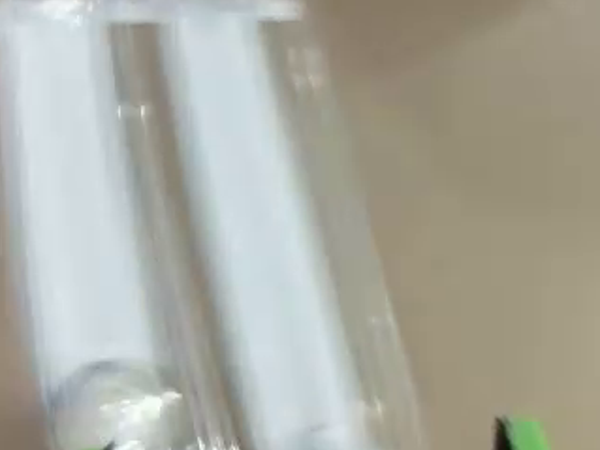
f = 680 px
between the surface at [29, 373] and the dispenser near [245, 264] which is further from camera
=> dispenser near [245, 264]
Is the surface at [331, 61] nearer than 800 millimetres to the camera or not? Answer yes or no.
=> Yes.
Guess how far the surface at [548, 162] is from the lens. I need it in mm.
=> 550
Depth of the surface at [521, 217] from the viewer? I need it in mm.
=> 522
